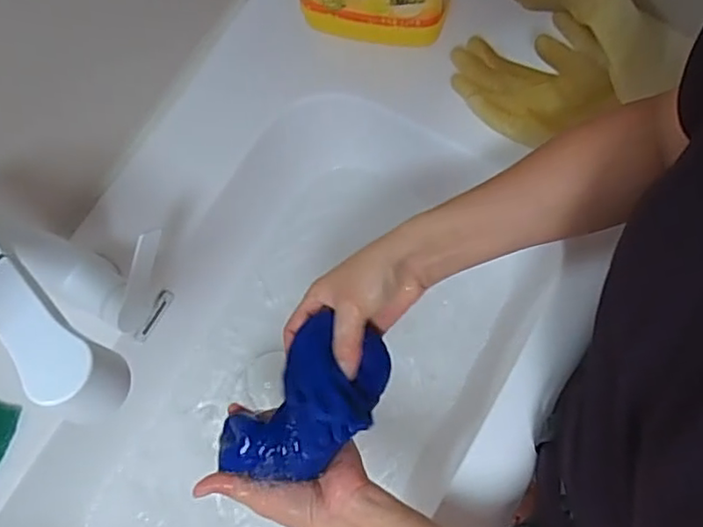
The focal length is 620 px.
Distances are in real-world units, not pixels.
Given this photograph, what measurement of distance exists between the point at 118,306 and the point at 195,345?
171mm

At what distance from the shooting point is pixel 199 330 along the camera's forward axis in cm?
68.3

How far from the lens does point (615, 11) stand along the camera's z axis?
0.55m

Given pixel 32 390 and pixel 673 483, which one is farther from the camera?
pixel 32 390

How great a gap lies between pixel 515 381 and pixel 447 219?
0.553ft

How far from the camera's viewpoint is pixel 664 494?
0.27m

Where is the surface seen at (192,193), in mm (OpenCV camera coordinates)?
(-159, -70, 641)

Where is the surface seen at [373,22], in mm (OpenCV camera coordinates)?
(21, -230, 602)

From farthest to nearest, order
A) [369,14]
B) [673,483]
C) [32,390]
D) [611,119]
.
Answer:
[369,14] → [611,119] → [32,390] → [673,483]

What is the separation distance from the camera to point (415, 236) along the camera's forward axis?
0.48 metres

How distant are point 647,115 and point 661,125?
1.8 cm

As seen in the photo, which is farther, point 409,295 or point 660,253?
point 409,295

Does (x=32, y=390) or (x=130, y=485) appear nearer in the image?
(x=32, y=390)

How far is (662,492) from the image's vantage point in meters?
0.27

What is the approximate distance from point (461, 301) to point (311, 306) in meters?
0.23

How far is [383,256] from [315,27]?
0.961ft

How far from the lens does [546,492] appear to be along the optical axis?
1.621 feet

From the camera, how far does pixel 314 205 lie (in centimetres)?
70.9

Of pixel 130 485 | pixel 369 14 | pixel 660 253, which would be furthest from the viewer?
pixel 130 485

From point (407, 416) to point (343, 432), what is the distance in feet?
0.64

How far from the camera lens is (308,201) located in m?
0.70

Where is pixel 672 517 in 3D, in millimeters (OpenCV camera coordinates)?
(140, 111, 260)

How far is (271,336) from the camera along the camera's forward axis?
0.72m
